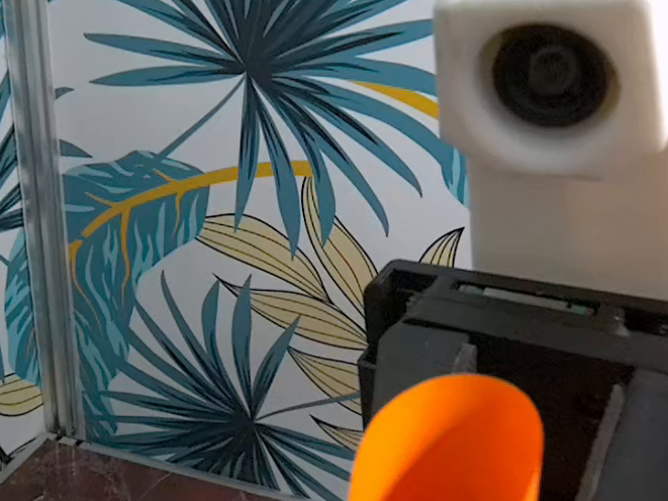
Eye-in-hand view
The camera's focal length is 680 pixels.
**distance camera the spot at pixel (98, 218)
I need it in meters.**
Approximately 0.83 meters.

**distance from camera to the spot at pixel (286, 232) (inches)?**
I'd say 31 inches.

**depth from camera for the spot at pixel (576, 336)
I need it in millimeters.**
Close to 137 millimeters.

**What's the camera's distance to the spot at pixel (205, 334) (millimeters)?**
I'd estimate 844 millimeters.

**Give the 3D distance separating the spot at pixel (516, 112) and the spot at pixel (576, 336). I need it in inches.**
I get 2 inches.

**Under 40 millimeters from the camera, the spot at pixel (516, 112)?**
nope

